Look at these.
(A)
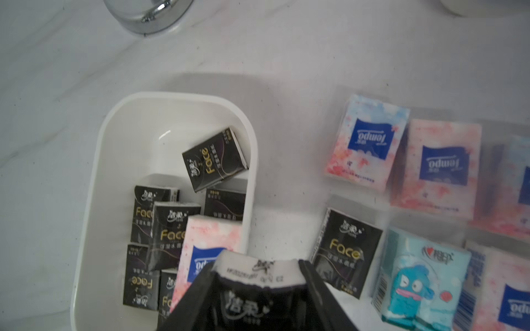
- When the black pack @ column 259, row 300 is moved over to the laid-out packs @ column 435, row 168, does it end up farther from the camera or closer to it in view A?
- farther
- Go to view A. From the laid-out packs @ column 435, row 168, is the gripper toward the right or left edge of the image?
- left
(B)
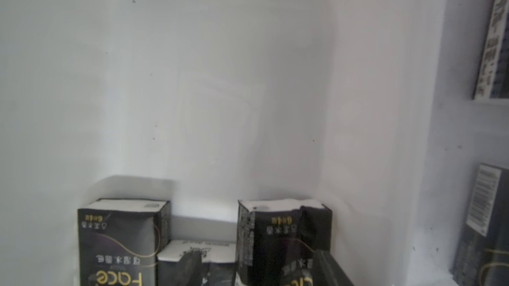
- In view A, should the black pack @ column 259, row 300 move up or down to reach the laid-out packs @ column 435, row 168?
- up
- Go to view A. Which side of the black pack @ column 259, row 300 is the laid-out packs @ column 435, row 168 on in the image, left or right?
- right
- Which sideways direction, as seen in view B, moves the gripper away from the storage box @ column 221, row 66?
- right
